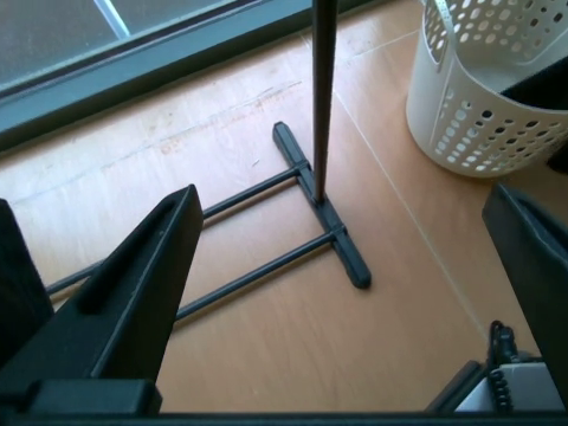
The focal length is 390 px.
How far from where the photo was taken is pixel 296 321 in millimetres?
734

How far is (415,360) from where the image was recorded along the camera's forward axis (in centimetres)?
68.2

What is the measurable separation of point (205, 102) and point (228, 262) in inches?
14.88

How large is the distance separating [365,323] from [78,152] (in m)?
0.714

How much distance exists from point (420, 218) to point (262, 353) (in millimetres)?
413

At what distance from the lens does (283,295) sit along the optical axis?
29.72 inches

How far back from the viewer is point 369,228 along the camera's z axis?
78.1cm

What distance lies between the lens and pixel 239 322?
2.444 feet

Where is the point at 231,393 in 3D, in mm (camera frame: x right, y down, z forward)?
(-94, 326, 699)

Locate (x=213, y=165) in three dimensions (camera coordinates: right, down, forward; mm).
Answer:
(-147, -101, 831)

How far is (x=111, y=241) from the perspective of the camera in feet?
2.575

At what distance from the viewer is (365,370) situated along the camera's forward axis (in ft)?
2.246

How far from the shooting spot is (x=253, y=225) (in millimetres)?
800

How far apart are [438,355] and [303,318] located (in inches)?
10.14

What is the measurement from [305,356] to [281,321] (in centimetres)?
8.0

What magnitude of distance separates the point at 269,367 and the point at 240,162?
1.354 ft

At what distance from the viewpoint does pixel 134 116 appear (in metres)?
0.901

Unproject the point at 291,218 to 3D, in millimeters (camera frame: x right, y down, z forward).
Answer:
(17, 11, 795)
